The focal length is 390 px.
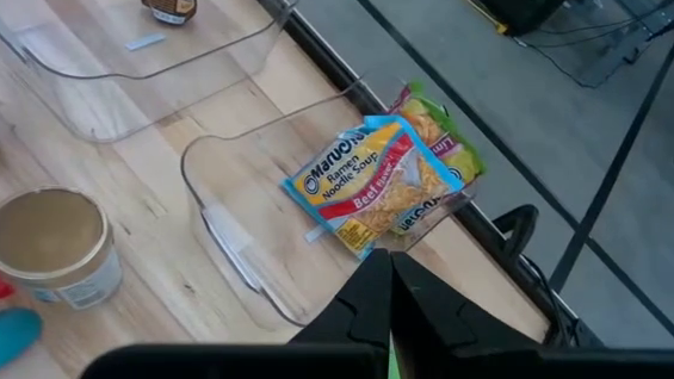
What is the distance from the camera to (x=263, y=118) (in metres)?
0.456

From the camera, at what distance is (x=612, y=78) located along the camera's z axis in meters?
2.964

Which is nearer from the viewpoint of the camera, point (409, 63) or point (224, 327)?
point (224, 327)

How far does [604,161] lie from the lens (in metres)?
2.380

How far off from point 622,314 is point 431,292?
2.317 m

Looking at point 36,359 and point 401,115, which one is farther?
point 401,115

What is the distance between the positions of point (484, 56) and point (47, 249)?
8.474ft

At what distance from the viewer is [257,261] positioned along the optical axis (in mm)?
379

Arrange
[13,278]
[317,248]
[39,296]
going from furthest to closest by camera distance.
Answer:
[317,248]
[39,296]
[13,278]

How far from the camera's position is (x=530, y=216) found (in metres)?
0.492

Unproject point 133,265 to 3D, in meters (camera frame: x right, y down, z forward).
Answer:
(-0.175, 0.065, 0.337)

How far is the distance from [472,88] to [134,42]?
2.065 m

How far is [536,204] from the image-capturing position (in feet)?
6.399

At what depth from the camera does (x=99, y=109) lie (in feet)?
1.106

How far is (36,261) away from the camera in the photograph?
22.0 cm

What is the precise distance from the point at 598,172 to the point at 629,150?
511 mm

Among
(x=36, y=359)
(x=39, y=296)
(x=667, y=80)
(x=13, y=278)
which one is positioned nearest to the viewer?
(x=13, y=278)

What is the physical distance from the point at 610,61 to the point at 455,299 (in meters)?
3.401

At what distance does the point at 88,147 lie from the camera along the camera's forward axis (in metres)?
0.369

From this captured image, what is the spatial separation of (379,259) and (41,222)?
228 mm

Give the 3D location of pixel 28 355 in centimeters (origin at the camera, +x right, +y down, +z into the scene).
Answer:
(-22.4, 12.1, 28.5)

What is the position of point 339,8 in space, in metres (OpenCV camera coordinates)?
(0.016, -0.957, 2.078)

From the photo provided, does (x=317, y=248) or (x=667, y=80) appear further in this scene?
(x=667, y=80)
